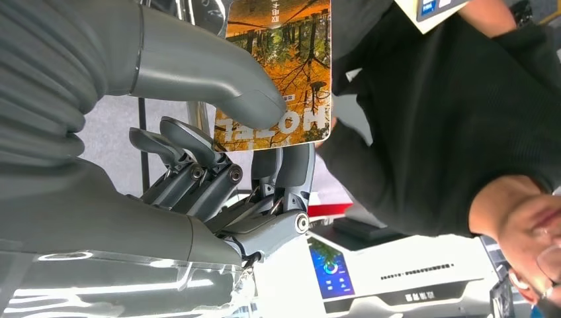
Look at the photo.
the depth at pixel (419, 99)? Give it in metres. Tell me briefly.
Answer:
The z-distance from the camera to pixel (419, 99) is 0.455 metres.
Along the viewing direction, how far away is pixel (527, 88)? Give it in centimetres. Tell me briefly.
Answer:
The estimated depth of pixel (527, 88) from the camera is 39.9 centimetres.
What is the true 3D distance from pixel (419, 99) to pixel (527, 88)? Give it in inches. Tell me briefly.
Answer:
As the crow flies, pixel (419, 99) to pixel (527, 88) is 5.3 inches.
